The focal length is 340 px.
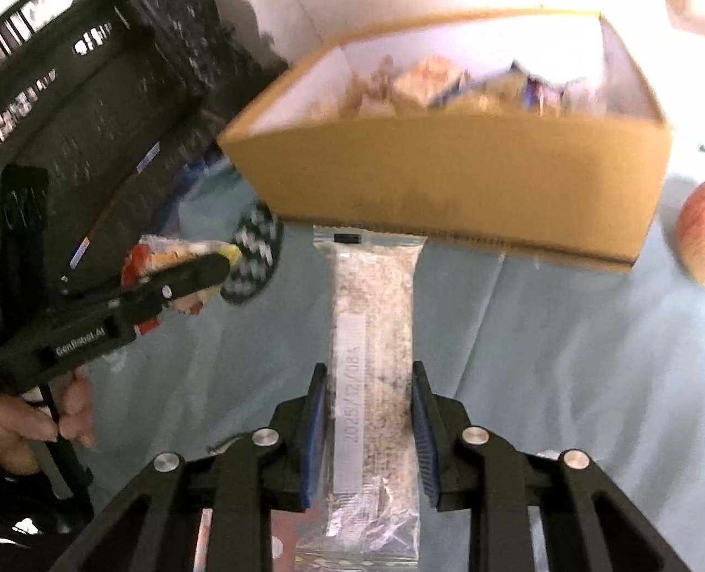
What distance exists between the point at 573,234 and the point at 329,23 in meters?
0.45

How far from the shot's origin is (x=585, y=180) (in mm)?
160

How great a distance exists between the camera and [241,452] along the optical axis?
70 millimetres

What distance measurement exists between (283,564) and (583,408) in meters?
0.20

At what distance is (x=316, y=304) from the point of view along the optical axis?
0.26 metres

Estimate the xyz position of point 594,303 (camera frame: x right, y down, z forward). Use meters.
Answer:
(0.146, 0.010, 0.166)

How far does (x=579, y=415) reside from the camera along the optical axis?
14.0cm

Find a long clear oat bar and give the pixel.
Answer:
(373, 347)

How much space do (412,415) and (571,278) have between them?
14.9 cm

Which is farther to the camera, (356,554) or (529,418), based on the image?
(529,418)

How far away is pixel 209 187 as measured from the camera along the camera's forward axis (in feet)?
1.41

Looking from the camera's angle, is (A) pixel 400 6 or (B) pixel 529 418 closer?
(B) pixel 529 418

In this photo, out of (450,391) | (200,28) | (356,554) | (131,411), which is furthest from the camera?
(200,28)

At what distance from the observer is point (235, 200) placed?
1.316 ft

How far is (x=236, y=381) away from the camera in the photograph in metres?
0.26

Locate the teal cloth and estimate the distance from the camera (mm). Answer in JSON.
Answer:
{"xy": [568, 341], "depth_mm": 164}

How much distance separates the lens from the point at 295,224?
328mm

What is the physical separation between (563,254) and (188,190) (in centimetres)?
46.2

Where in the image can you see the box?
(458,177)

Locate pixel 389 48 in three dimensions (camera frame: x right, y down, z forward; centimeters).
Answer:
(4.2, -30.0, 34.6)
